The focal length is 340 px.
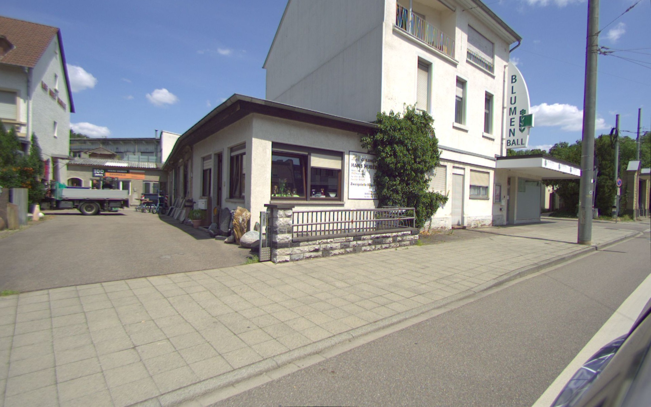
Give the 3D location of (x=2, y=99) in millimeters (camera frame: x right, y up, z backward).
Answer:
(-18440, 5582, -19470)

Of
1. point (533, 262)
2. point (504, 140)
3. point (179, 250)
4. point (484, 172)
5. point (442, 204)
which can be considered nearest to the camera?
point (179, 250)

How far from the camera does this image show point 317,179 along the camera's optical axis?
15085mm

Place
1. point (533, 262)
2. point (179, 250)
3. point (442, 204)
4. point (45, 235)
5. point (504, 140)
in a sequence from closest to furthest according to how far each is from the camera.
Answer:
point (179, 250), point (533, 262), point (45, 235), point (442, 204), point (504, 140)

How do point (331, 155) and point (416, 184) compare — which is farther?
point (416, 184)

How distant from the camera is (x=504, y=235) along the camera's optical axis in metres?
13.6

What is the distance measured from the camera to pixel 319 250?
292 inches

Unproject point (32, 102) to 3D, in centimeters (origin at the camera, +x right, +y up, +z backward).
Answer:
(-1722, 556, -2010)

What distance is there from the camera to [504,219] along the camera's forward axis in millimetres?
18541

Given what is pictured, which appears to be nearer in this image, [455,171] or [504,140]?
[455,171]

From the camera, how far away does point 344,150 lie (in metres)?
10.6

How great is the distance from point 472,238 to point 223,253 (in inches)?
344

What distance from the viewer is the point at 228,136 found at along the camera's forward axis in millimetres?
10205

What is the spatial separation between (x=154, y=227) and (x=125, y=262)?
17.4 ft

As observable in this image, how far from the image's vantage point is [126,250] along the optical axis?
707cm

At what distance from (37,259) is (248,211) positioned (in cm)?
413

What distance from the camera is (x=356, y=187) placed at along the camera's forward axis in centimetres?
1094

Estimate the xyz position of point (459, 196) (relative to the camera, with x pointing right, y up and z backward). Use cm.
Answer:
(633, 15, -1543)

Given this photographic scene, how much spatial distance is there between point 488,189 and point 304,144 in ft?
39.5

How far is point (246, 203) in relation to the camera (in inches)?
348

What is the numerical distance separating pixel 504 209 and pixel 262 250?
16.4 metres

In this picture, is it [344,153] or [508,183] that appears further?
[508,183]

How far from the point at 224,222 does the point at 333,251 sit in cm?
330
